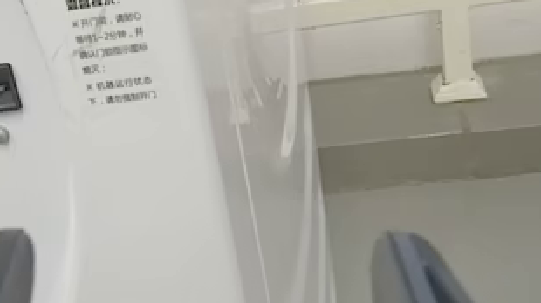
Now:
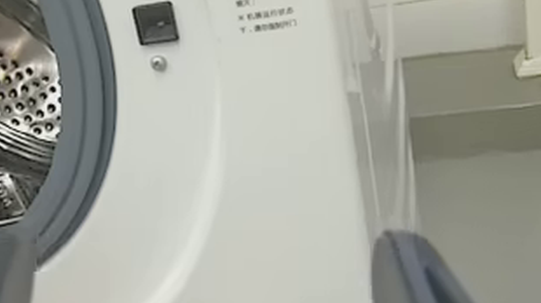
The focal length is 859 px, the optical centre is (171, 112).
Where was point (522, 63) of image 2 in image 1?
[439, 88]
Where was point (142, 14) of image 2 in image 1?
out of view
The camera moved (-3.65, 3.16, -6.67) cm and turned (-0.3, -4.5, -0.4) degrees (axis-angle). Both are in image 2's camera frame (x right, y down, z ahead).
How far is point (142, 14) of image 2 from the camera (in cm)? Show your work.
Match in image 1: out of view, so can't triangulate
Depth by eye ≈ 42.3 cm
